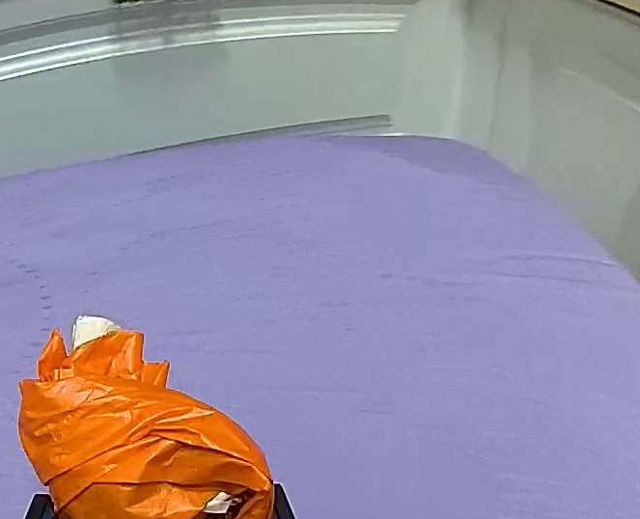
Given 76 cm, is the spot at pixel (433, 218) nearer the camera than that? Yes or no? Yes
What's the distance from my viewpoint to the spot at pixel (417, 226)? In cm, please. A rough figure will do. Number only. 31
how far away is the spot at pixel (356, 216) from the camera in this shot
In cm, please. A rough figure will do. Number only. 31
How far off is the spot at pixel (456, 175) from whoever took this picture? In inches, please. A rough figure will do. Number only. 15
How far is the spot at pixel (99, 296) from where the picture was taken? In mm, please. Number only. 241
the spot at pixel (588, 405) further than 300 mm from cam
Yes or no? No
